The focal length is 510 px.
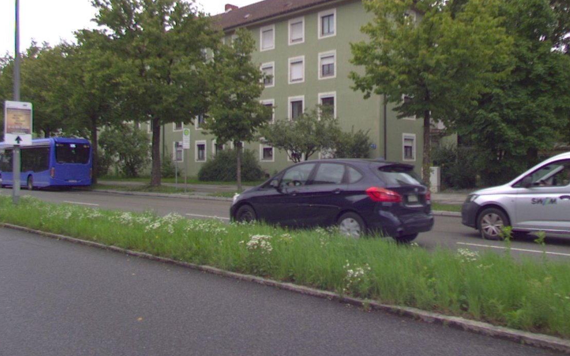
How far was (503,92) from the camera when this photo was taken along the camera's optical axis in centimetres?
2041

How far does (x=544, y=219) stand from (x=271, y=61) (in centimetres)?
3314

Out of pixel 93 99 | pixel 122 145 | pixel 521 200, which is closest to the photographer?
pixel 521 200

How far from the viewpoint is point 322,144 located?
98.9ft

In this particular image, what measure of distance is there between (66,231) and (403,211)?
6387 mm

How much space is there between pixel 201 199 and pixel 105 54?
974 cm

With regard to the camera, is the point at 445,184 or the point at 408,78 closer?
the point at 445,184

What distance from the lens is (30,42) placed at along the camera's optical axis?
47.6 metres

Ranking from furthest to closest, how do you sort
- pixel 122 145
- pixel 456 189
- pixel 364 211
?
pixel 122 145 → pixel 364 211 → pixel 456 189

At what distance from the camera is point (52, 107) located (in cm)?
3554

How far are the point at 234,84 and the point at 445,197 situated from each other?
18.8 m

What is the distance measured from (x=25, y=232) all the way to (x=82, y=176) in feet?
77.3

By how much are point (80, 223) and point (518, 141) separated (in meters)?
17.4

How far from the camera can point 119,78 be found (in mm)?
28260

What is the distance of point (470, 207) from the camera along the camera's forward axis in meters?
7.78

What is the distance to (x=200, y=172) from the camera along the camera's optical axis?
47317mm

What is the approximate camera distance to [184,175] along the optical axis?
156 ft

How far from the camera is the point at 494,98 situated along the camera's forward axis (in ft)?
70.4

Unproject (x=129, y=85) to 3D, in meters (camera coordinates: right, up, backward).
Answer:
(-7.79, 4.56, -26.25)

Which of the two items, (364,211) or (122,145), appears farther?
(122,145)

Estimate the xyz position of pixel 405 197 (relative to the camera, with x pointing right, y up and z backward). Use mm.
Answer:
(1840, -297, -7687)

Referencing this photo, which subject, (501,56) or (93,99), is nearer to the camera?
(501,56)

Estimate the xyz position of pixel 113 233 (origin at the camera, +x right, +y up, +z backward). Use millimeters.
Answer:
(-2872, -899, -8966)
